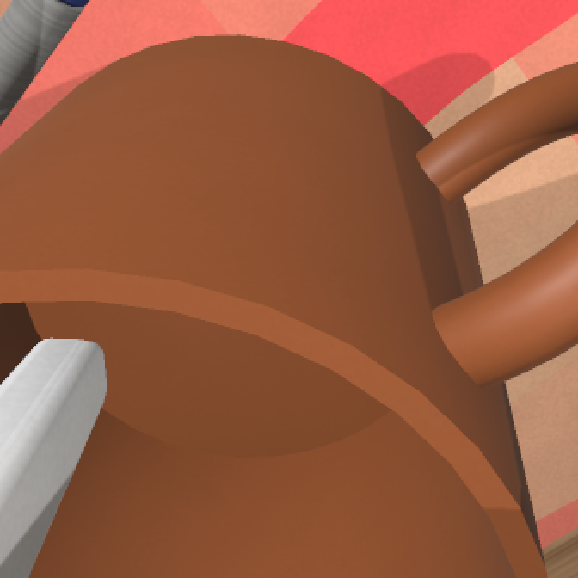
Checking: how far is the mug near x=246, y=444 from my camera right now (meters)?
0.195
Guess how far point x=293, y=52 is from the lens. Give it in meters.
0.155
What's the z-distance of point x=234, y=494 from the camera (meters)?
0.186
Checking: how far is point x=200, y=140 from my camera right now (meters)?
0.110
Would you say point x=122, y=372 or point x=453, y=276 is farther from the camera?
point x=122, y=372
